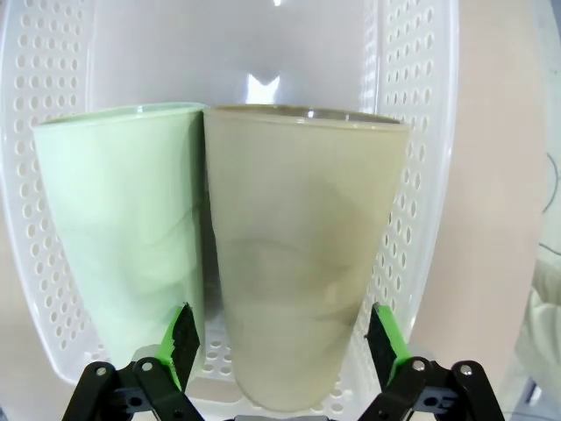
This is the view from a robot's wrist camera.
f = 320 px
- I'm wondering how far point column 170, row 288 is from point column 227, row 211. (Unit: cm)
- 5.9 centimetres
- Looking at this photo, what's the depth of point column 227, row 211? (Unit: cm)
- 10.8 centimetres
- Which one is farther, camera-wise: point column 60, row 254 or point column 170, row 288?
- Point column 60, row 254
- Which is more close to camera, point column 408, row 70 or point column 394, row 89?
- Point column 408, row 70
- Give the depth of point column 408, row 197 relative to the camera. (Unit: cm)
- 13.2 centimetres
